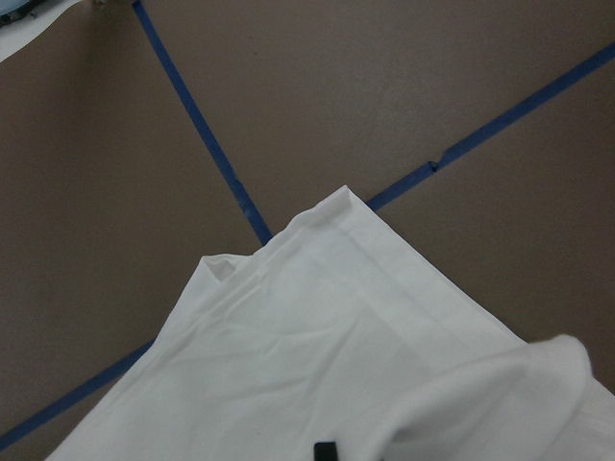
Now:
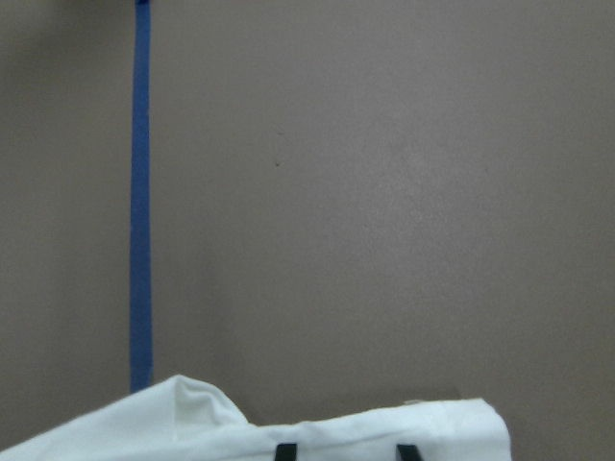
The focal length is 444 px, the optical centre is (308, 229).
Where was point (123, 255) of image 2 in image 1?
[191, 129]
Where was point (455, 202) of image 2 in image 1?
[358, 23]
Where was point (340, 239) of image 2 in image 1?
[303, 69]
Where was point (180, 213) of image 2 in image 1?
[212, 97]
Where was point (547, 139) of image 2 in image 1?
out of view
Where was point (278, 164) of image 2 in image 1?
[254, 50]
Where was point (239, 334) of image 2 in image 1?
[268, 133]
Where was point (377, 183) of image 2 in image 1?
[313, 34]
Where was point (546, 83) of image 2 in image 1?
out of view
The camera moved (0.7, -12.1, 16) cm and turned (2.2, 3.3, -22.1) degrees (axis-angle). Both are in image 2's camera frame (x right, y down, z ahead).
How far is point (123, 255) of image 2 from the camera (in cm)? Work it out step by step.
Match in image 1: (191, 129)
Lens distortion: small
Without the rotation = (191, 129) rotated by (-2.2, -3.3, 22.1) degrees = (209, 104)
Parallax in y = 104 - 255 = -151 px
Pixels from centre = 104 - 229 = -125 px
Depth = (focal length × move down - pixels from centre × move ahead) / parallax = (444 × (-12.1) - (-125) × 16) / (-151) = (-5372.4 - (-2000)) / (-151) = -3372.4 / (-151) = 22.3 cm
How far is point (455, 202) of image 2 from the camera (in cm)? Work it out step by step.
Match in image 1: (358, 23)
Lens distortion: small
Without the rotation = (358, 23) rotated by (-2.2, -3.3, 22.1) degrees = (401, 73)
Parallax in y = 73 - 202 = -129 px
Pixels from centre = 73 - 229 = -156 px
Depth = (focal length × move down - pixels from centre × move ahead) / parallax = (444 × (-12.1) - (-156) × 16) / (-129) = (-5372.4 - (-2496)) / (-129) = -2876.4 / (-129) = 22.3 cm
